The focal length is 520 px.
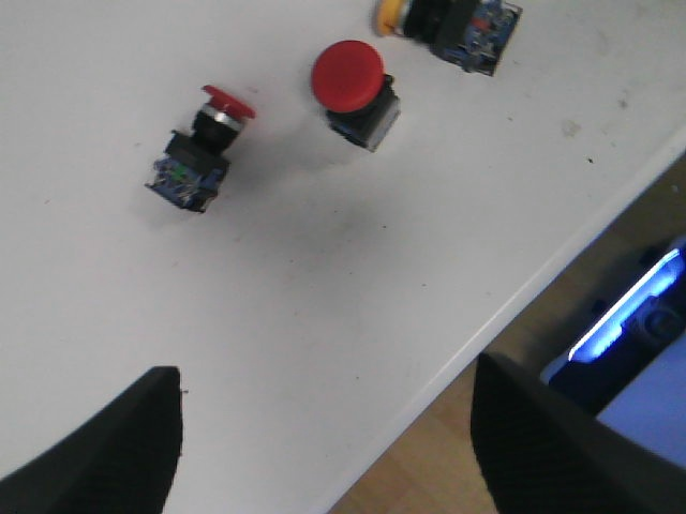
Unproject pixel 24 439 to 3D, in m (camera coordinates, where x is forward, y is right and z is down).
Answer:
(0.353, -0.213, 0.138)

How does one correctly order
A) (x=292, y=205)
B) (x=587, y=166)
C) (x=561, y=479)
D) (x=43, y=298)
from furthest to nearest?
1. (x=43, y=298)
2. (x=292, y=205)
3. (x=587, y=166)
4. (x=561, y=479)

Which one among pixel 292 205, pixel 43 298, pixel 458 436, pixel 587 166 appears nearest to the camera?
pixel 587 166

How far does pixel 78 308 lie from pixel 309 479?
0.619 ft

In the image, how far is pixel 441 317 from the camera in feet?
1.01

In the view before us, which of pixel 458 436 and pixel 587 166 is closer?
pixel 587 166

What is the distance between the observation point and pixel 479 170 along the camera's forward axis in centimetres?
31.2

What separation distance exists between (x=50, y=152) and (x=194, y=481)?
9.59 inches

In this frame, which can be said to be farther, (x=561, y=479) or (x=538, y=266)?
(x=538, y=266)

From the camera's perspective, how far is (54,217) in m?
0.37

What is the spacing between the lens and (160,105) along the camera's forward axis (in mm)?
360

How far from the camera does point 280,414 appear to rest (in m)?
0.32

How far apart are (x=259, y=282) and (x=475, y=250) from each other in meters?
0.13

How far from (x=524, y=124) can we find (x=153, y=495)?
11.03 inches

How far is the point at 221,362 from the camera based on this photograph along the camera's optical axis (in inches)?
13.06

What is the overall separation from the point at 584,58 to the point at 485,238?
0.12 metres

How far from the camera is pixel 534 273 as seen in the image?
30.0 cm

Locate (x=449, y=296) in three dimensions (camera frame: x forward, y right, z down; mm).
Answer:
(308, 62, 37)

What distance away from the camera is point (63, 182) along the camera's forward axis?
1.210 feet

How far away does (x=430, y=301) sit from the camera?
310 mm

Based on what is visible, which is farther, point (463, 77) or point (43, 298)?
point (43, 298)

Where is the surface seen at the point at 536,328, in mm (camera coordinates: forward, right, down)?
(1016, 371, 182)

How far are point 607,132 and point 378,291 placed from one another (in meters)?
0.16
